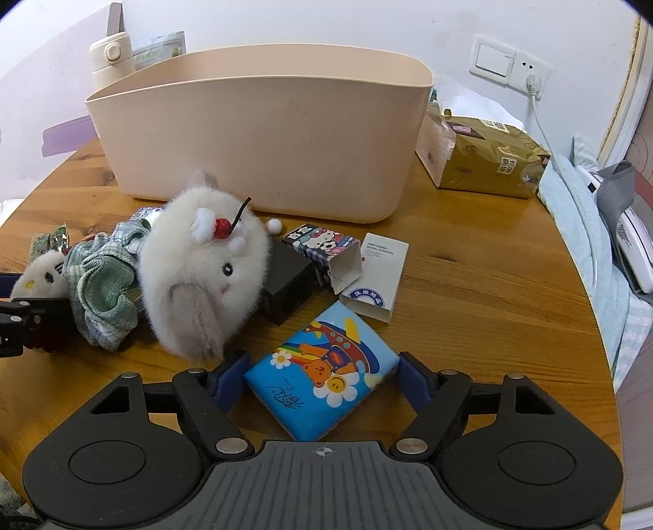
Input: Reading the objects left to right like words in a sentence, does the blue cartoon pack at (314, 380) come after or before the fluffy white plush at (200, 284)?
Output: after
Input: On which side should I place a label so it stays clear of the fluffy white plush at (200, 284), left or right?
Output: right
